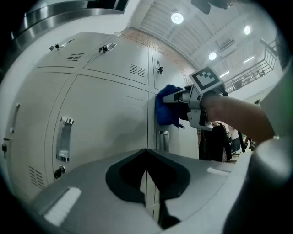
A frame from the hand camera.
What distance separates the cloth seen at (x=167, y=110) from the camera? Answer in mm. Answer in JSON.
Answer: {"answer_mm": 221}
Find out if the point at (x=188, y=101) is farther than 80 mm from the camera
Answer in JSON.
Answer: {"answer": true}
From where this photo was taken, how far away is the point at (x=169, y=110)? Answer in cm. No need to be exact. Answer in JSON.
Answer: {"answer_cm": 22}
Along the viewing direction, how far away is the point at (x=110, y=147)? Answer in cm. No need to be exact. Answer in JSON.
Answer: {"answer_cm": 15}
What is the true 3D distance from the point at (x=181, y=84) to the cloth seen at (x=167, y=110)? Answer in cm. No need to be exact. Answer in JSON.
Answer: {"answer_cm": 33}
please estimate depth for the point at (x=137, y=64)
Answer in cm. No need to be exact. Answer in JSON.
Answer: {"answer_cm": 29}
